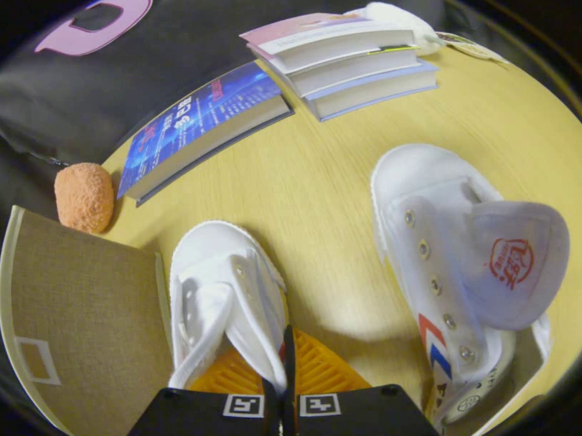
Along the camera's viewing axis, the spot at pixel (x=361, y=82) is 19.7 cm out.
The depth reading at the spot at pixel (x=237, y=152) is 26.0 cm.
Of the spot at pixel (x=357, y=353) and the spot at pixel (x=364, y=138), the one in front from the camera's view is the spot at pixel (x=357, y=353).
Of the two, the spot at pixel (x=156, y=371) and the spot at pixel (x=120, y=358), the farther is the spot at pixel (x=156, y=371).
